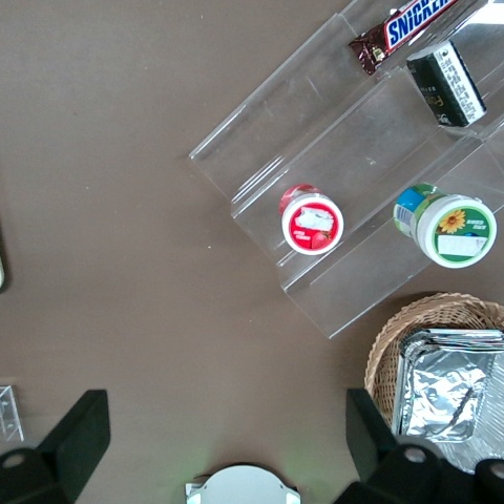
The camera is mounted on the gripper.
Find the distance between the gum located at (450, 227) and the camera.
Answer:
300 mm
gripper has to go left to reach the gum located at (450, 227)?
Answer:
nope
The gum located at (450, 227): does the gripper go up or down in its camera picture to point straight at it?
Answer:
up
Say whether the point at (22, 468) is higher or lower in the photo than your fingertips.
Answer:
lower
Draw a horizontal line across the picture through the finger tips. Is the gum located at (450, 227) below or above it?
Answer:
above
